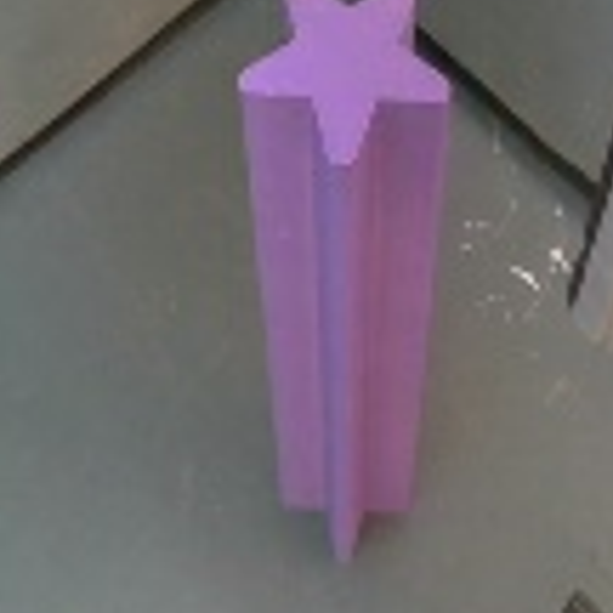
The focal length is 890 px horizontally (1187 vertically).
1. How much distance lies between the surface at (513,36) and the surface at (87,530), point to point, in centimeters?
Approximately 22.0 centimeters
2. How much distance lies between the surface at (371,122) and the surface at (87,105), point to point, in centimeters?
Approximately 23.6 centimeters
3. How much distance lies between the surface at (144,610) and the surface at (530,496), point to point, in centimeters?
Approximately 13.1 centimeters
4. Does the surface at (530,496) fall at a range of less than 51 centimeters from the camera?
Yes
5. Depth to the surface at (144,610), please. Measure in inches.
Approximately 11.5 inches
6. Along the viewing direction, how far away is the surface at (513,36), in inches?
Approximately 14.3 inches
